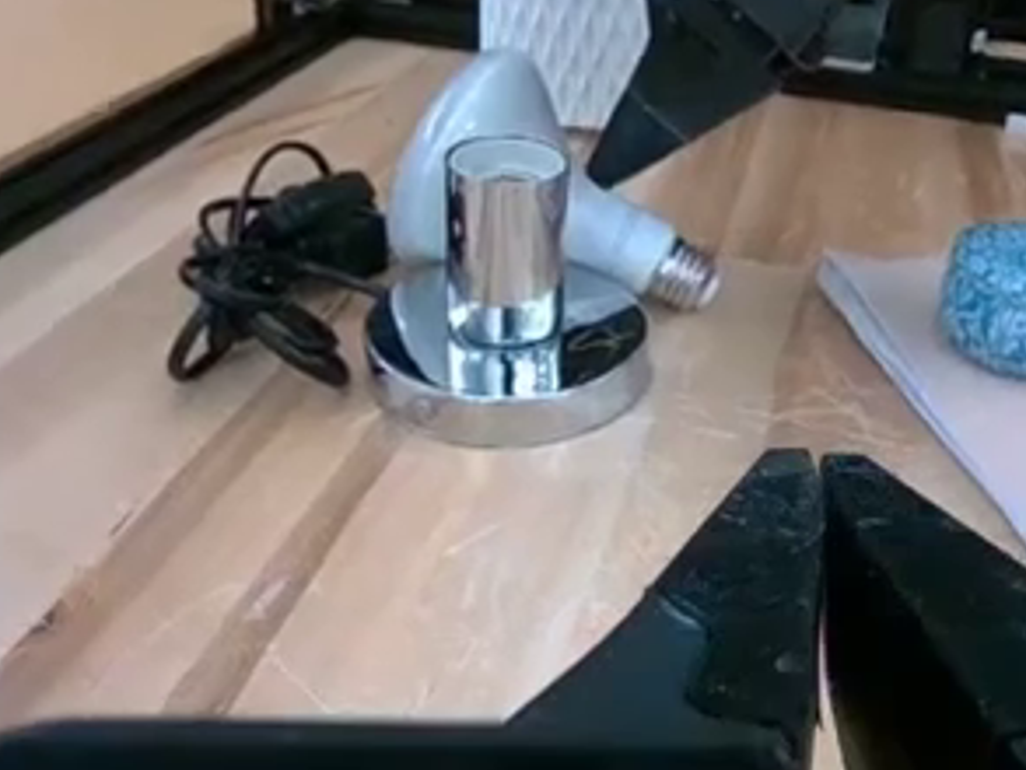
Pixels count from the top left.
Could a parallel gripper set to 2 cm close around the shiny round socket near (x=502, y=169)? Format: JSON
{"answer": false}

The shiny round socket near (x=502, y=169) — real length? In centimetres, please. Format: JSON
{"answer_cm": 6.7}

